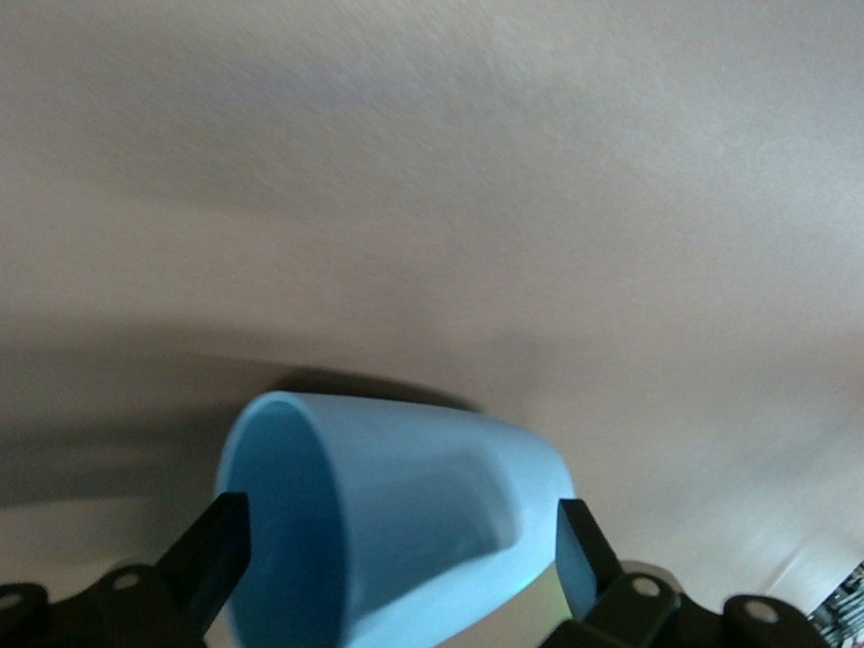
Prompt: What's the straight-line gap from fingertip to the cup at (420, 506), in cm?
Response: 3.6 centimeters

